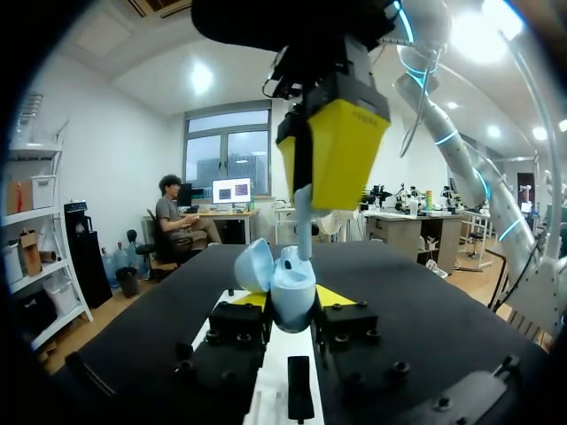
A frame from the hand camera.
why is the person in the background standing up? they're not, they're sitting
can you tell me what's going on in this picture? a gripper holds a small open light blue case over a black table while a yellow and black robot tool reaches in from above, with a person sitting at a desk in the office behind.
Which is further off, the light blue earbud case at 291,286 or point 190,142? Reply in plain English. Point 190,142 is the farther one.
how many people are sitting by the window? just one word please one
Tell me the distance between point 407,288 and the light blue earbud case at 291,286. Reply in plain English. Looks like 0.34 meters.
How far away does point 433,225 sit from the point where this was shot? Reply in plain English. The depth is 1.47 meters.
